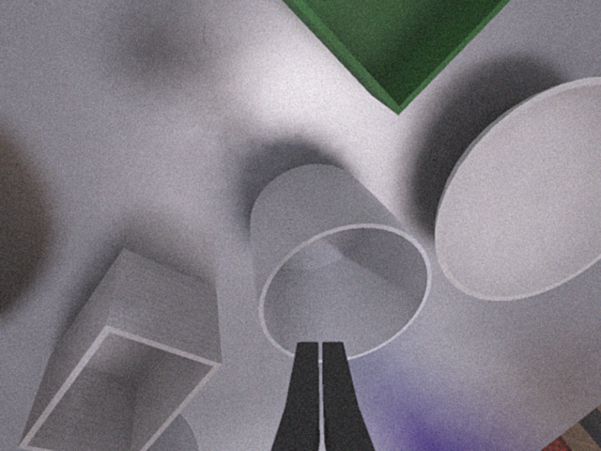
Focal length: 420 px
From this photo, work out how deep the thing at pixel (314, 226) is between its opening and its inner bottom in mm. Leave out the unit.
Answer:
57
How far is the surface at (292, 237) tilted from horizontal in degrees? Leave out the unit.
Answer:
89
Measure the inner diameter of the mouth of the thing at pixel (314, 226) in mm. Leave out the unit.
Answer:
65
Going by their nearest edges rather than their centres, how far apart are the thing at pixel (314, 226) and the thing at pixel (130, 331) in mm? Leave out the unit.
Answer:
27
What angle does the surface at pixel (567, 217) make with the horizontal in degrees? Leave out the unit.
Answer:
34
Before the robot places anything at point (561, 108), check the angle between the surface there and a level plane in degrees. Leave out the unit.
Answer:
35
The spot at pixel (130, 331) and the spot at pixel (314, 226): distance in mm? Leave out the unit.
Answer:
80
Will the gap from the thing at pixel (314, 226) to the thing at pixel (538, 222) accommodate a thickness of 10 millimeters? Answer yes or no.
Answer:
yes
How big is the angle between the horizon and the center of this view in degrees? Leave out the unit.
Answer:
56
